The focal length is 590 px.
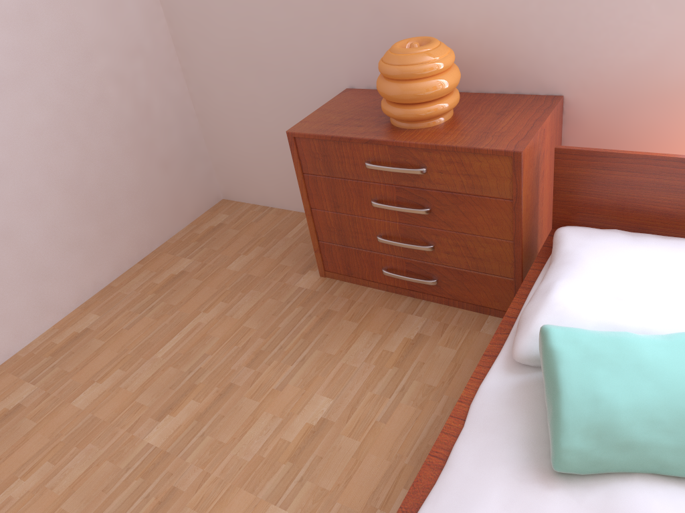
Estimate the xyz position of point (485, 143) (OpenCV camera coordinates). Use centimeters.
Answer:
(41, -32, 169)

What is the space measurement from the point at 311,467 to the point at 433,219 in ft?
2.77

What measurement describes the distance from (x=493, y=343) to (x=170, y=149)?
185 cm

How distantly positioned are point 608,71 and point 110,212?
197cm

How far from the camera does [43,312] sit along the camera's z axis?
2.35 metres

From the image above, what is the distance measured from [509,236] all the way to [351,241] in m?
0.60

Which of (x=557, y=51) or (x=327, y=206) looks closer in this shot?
(x=557, y=51)

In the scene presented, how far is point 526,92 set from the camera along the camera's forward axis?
76.4 inches

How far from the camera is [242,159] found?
284 centimetres

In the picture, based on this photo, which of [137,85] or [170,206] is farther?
[170,206]

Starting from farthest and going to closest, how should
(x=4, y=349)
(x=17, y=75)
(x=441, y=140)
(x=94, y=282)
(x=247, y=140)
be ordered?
(x=247, y=140) → (x=94, y=282) → (x=4, y=349) → (x=17, y=75) → (x=441, y=140)

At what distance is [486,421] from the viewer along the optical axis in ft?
4.20

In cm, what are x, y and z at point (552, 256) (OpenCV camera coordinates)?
(58, 0, 163)

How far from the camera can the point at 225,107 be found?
2.71 meters

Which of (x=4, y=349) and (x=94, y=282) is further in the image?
(x=94, y=282)

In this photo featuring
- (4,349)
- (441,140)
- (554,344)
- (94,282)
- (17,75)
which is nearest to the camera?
(554,344)

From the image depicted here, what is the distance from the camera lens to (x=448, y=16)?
6.34 feet

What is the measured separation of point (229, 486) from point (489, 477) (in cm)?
78

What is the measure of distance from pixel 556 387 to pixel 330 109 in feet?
4.36

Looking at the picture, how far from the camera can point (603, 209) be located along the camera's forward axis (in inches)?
69.1

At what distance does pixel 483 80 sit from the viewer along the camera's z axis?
1.99m

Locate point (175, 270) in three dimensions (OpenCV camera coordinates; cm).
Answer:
(-73, 6, 259)

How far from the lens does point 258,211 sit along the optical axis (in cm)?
291
